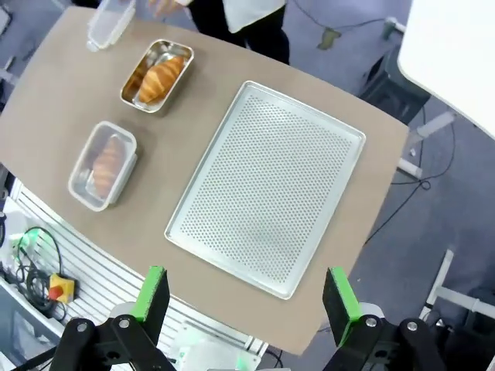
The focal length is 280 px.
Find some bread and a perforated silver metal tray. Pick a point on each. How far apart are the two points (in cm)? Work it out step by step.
Bread: at (158, 80), depth ≈ 60.3 cm
Perforated silver metal tray: at (253, 212), depth ≈ 59.9 cm
Gap in the image plane ≈ 37.6 cm
Depth gap = 60.3 − 59.9 = 0.4 cm
Straight-line distance = √(gap in the image plane² + depth gap²) = √(37.6² + 0.4²) = 37.6 cm
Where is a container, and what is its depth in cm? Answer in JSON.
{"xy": [81, 181], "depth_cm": 60.2}
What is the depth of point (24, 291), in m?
0.729
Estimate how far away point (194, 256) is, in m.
0.598
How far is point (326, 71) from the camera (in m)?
1.583
